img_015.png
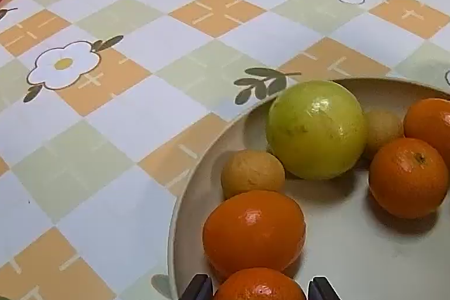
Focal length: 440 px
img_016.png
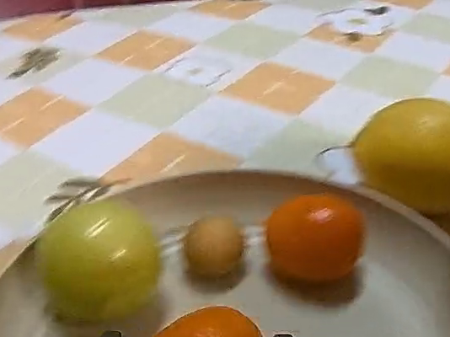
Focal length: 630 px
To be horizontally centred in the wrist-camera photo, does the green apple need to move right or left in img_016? Right
